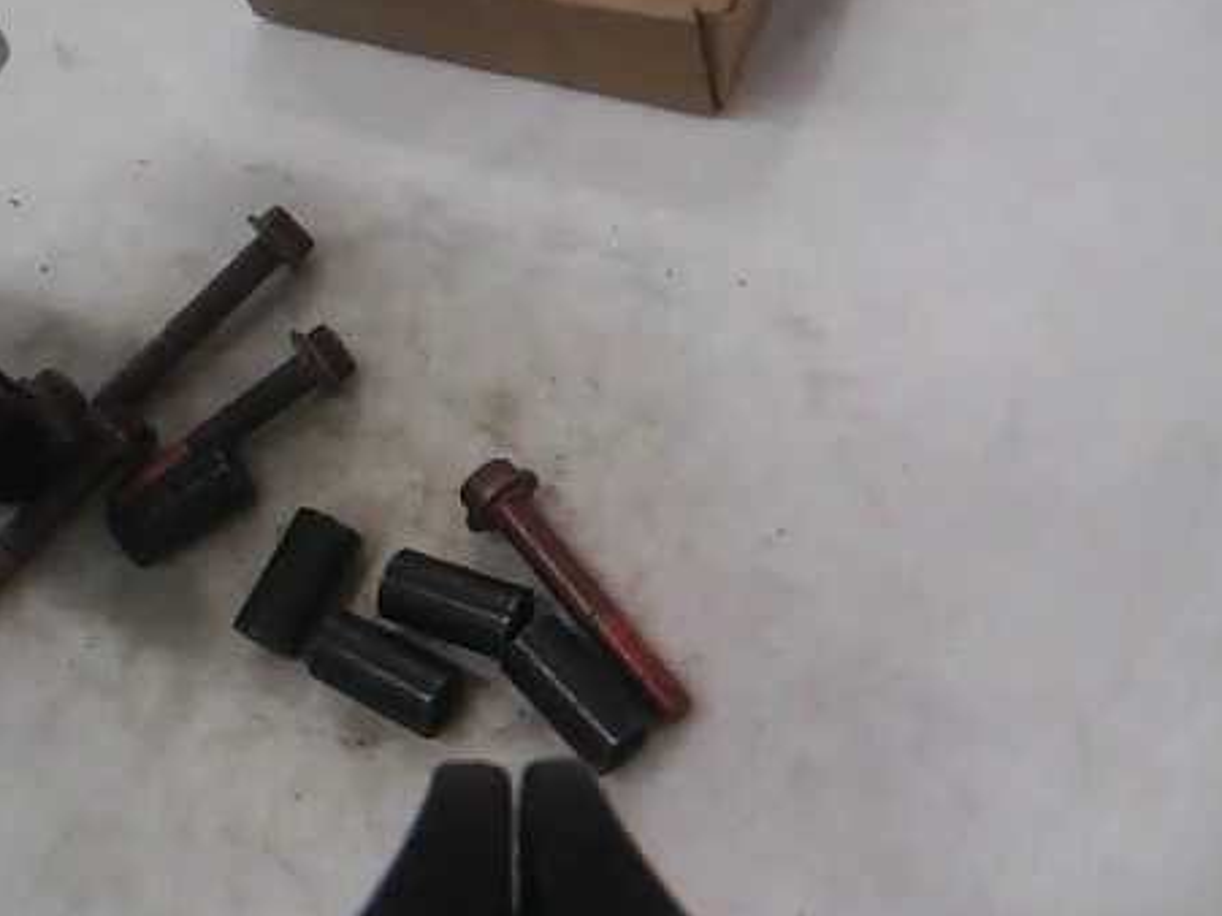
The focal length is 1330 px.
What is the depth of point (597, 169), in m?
0.358
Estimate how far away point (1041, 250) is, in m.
0.321
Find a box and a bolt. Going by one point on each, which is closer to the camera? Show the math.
Box: pixel (543, 20), depth ≈ 34.4 cm
Bolt: pixel (575, 589), depth ≈ 30.4 cm
Comparison: 30.4 < 34.4
Answer: bolt
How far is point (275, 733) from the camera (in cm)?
31.9
